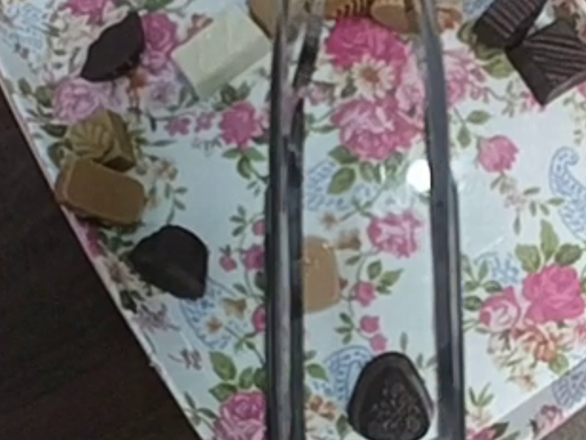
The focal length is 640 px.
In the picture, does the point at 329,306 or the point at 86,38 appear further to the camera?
the point at 86,38

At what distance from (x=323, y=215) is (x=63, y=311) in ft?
0.373

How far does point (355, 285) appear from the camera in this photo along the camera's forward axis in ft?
0.762

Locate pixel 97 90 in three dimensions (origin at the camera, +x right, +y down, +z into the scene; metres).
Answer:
(-0.082, -0.054, 0.256)

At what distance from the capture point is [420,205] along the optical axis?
234 mm

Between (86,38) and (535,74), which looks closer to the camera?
(535,74)

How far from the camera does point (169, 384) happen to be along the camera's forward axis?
0.221 m

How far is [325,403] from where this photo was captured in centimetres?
22.8

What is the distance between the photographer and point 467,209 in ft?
0.761

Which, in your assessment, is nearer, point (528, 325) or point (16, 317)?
point (528, 325)

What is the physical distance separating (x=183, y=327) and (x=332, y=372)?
0.194ft

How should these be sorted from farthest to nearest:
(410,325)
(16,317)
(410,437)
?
(16,317)
(410,325)
(410,437)

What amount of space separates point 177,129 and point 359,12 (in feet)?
0.278

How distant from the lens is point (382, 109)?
0.240 metres

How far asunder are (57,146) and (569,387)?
218mm

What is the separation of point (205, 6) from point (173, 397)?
15.8 cm

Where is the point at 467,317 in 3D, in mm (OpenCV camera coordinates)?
(64, 36, 226)

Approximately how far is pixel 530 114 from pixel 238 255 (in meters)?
0.125

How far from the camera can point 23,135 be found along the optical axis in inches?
10.37

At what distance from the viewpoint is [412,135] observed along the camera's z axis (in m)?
0.237

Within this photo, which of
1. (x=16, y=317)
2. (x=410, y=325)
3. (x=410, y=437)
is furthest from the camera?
(x=16, y=317)

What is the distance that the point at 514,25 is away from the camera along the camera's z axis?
22.0 cm

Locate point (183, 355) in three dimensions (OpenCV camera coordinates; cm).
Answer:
(-4.1, 5.0, 23.2)
